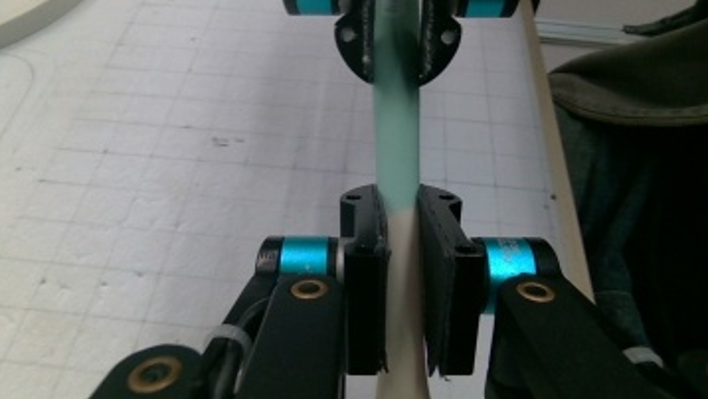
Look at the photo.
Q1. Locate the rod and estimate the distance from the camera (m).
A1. <396, 133>, 0.100 m

